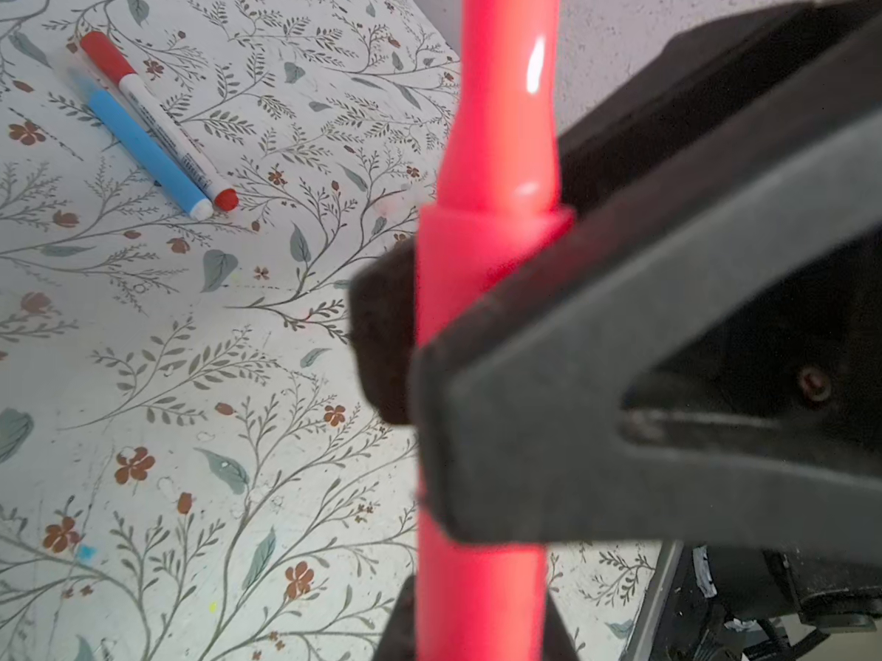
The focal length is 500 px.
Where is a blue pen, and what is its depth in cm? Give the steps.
Position in the image: (142, 147)
Edge pixels: (67, 65), (208, 218)
Apparent size = √((208 − 67)² + (218 − 65)²) = 208 px
Actual size ≈ 13.8 cm
Depth = focal length × actual size / apparent size = 500 × 13.8 / 208 = 33.2 cm
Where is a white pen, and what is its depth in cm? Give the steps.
Position in the image: (103, 52)
Edge pixels: (87, 34), (233, 209)
Apparent size = √((233 − 87)² + (209 − 34)²) = 228 px
Actual size ≈ 14.8 cm
Depth = focal length × actual size / apparent size = 500 × 14.8 / 228 = 32.5 cm
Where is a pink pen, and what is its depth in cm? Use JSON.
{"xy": [487, 181], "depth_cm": 4.7}
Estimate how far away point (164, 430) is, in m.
0.256
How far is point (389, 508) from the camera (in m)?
0.300
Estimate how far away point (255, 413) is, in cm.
28.5
